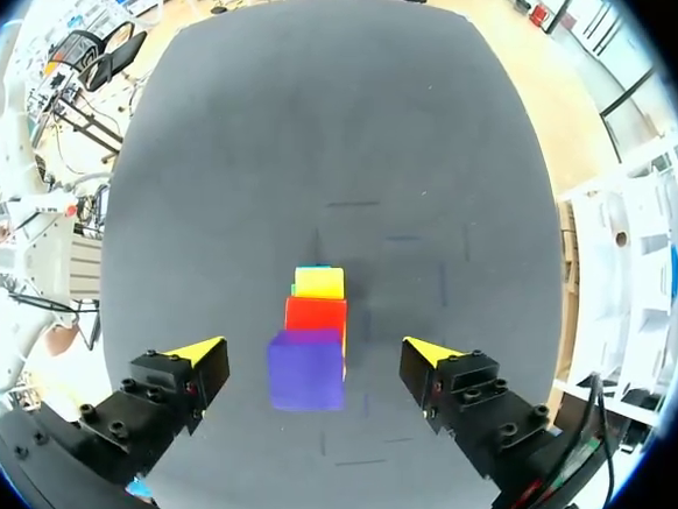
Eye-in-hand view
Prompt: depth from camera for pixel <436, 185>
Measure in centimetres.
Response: approximately 25.1 centimetres

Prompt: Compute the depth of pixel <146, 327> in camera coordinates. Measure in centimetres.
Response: approximately 23.1 centimetres

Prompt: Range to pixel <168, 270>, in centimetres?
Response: approximately 23.9 centimetres

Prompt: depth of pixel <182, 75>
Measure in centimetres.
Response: approximately 27.5 centimetres

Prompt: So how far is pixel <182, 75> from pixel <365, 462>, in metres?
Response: approximately 0.641 metres

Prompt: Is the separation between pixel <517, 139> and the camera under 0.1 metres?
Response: no

